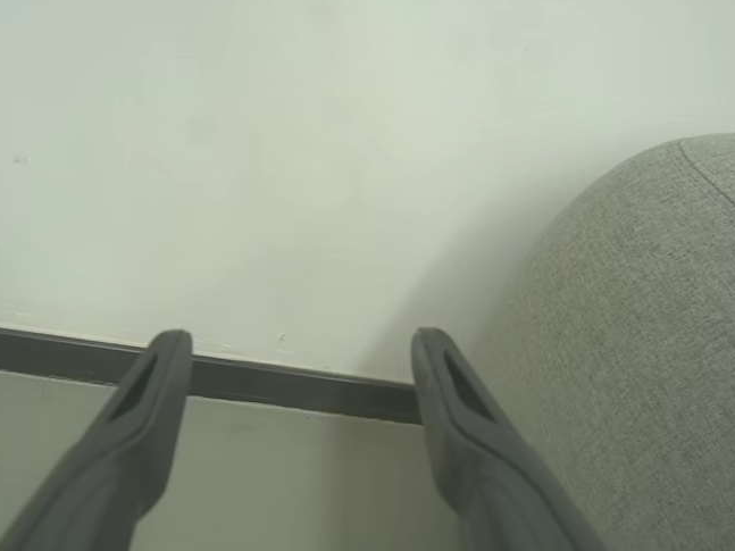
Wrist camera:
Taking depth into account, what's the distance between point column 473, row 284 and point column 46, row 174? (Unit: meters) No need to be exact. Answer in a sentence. The segment joining point column 473, row 284 and point column 46, row 174 has a length of 0.31 m.
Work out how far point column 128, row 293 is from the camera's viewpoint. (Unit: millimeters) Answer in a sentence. The range from the camera to point column 128, row 293 is 418 mm.
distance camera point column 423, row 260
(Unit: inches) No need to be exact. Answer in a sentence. From the viewpoint of this photo, point column 423, row 260 is 16 in away.
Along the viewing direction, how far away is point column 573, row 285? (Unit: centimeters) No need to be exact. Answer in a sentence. The camera is separated from point column 573, row 285 by 27 cm.
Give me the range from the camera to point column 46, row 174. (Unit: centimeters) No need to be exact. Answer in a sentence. Point column 46, row 174 lies at roughly 36 cm from the camera.
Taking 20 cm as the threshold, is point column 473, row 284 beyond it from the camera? Yes.
